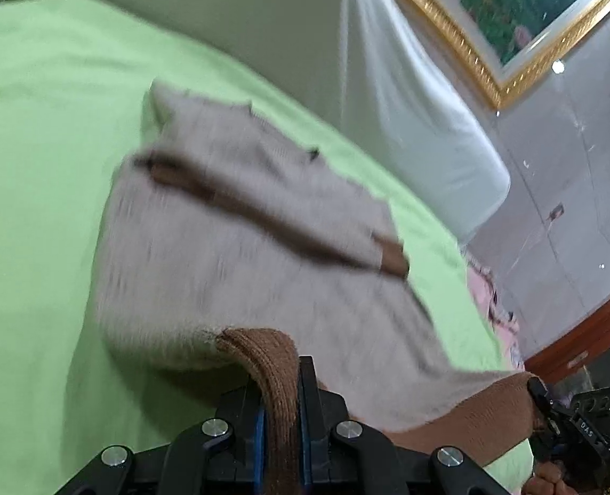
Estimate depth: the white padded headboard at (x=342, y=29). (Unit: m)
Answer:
From the viewpoint of this photo, the white padded headboard at (x=342, y=29) is 0.526 meters away.
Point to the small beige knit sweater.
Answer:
(x=246, y=242)
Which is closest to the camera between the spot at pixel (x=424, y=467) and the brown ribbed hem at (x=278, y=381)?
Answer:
Out of the spot at pixel (x=424, y=467) and the brown ribbed hem at (x=278, y=381), closest to the camera is the spot at pixel (x=424, y=467).
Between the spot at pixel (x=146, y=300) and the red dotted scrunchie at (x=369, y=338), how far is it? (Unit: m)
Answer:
This photo doesn't show any red dotted scrunchie.
